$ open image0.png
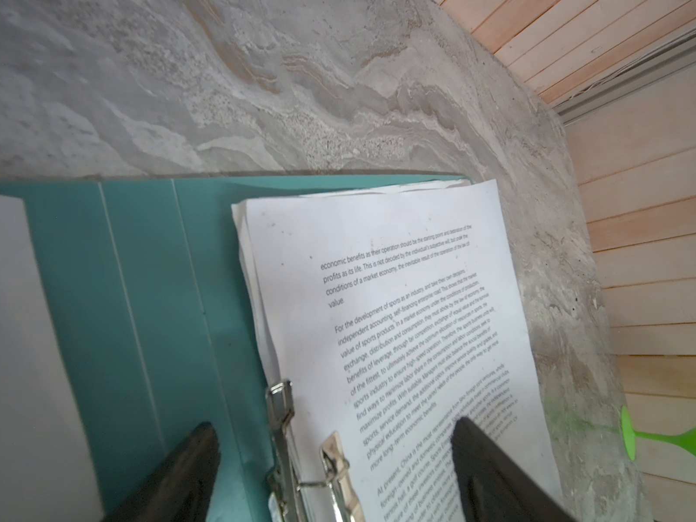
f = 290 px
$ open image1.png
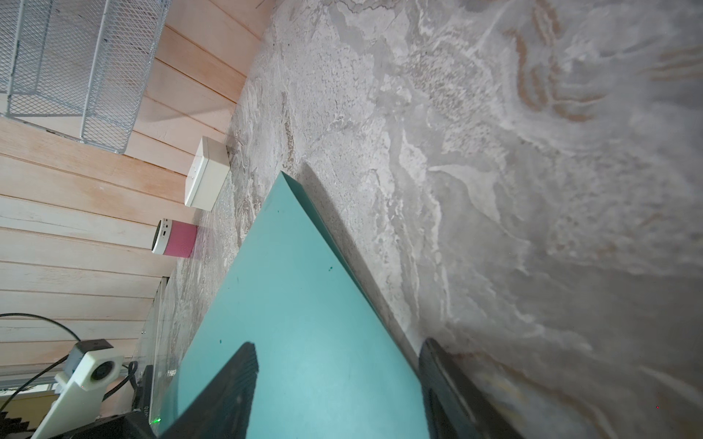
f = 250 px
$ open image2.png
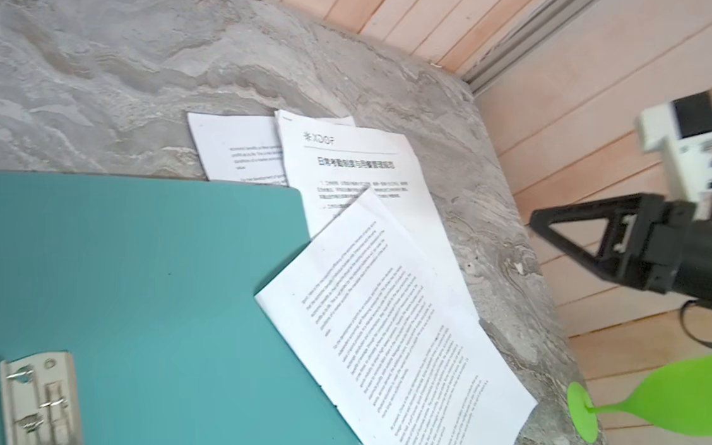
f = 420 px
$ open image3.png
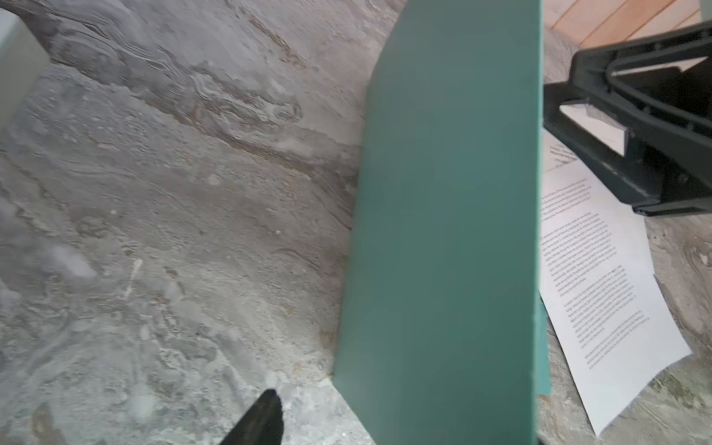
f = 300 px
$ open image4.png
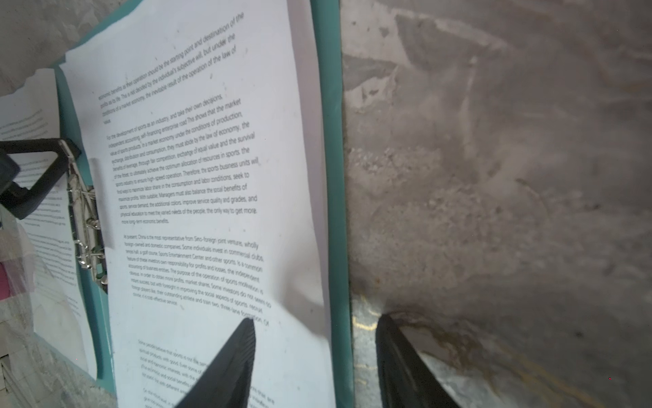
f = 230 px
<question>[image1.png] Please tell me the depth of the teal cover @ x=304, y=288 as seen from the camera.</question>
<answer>6.4 inches</answer>
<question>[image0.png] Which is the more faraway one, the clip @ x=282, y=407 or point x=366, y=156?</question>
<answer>point x=366, y=156</answer>
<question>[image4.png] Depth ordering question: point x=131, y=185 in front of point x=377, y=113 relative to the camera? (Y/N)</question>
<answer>N</answer>
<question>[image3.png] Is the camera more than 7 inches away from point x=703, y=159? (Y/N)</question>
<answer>N</answer>
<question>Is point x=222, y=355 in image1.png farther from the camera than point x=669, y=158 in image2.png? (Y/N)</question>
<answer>N</answer>
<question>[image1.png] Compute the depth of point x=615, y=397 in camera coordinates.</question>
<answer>2.4 inches</answer>
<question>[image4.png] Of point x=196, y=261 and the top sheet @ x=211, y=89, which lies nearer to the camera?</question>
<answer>the top sheet @ x=211, y=89</answer>
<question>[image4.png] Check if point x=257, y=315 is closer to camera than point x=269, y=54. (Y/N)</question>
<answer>N</answer>
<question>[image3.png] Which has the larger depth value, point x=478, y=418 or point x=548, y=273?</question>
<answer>point x=548, y=273</answer>
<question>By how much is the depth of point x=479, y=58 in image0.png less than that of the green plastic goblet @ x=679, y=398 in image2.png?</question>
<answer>6.7 inches</answer>
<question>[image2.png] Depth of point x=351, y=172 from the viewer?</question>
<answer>18.0 inches</answer>
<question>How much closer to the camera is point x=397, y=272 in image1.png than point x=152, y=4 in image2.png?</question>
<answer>9.8 inches</answer>
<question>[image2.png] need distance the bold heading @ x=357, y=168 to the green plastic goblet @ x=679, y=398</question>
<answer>17.1 inches</answer>
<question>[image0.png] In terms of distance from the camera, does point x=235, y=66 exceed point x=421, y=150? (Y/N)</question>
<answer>N</answer>
